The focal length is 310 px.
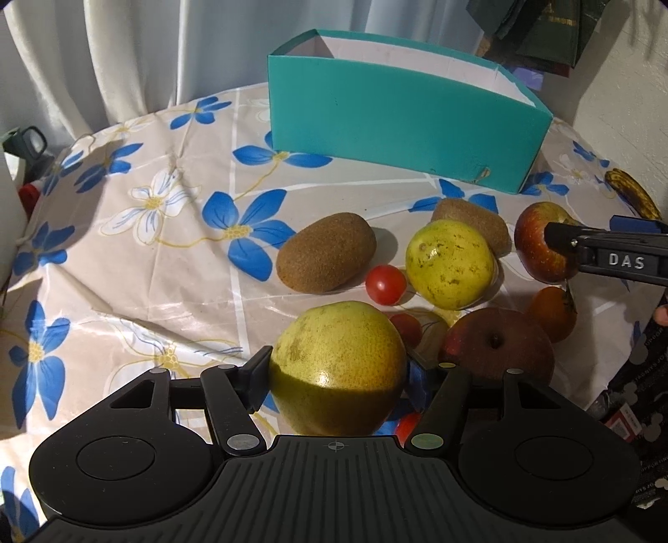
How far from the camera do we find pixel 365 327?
116 millimetres

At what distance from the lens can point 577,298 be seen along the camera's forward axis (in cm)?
22.5

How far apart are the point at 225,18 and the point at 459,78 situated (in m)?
0.37

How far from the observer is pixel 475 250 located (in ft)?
0.56

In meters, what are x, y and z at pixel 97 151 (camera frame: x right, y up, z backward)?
(-0.343, 0.179, -0.329)

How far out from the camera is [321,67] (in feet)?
0.77

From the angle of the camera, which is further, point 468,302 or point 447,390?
point 468,302

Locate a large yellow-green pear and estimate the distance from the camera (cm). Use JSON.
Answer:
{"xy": [337, 368], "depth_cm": 10.8}

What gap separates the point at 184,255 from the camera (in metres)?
0.23

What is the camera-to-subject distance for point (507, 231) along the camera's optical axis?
0.22 meters

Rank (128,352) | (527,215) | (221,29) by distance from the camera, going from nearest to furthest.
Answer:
(128,352) < (527,215) < (221,29)

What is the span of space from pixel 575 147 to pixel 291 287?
0.62 meters

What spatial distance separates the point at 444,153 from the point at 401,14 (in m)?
0.41

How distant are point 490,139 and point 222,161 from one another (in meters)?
0.28

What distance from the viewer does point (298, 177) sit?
11.40 inches

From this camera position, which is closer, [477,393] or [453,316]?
[477,393]

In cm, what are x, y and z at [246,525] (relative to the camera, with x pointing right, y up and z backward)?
(-1.4, -4.1, -3.8)

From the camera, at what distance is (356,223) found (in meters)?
0.21
